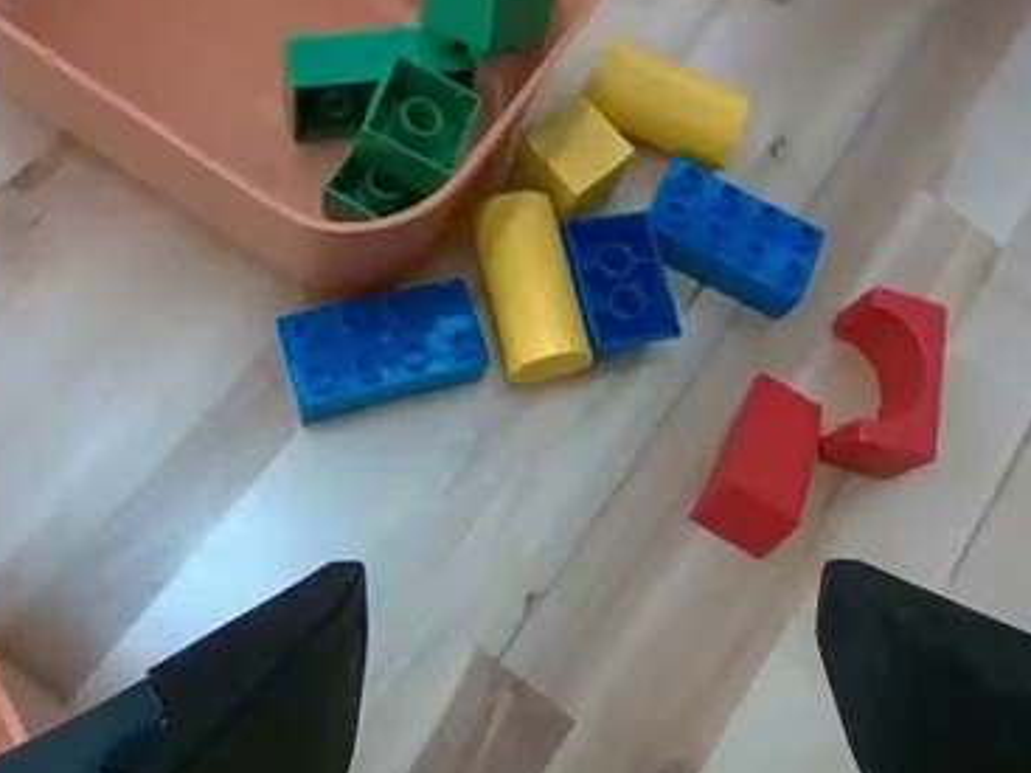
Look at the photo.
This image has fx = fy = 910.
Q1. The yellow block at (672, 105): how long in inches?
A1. About 2.3 inches, I think.

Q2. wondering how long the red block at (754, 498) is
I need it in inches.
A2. Roughly 2.4 inches.

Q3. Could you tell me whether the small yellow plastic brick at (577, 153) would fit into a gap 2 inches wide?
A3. yes

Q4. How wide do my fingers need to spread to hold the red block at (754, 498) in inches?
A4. I'd estimate 1.3 inches.

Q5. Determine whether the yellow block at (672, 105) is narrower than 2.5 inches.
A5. yes

